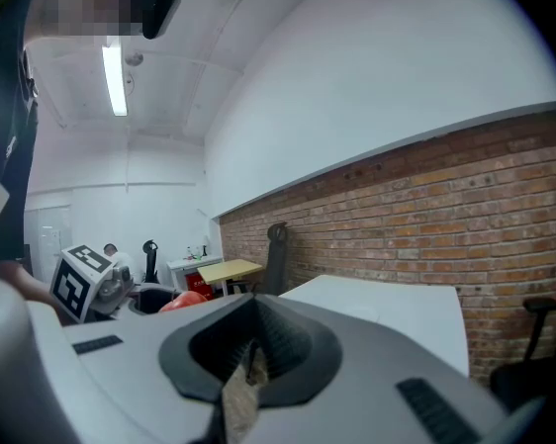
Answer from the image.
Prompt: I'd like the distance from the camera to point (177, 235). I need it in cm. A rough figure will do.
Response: 218

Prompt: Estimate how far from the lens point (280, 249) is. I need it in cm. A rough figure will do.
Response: 108

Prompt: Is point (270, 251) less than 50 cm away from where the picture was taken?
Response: No.

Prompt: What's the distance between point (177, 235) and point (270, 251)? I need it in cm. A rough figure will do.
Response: 196

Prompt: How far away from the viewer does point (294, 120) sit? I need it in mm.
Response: 874

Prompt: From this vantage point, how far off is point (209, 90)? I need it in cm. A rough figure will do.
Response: 154

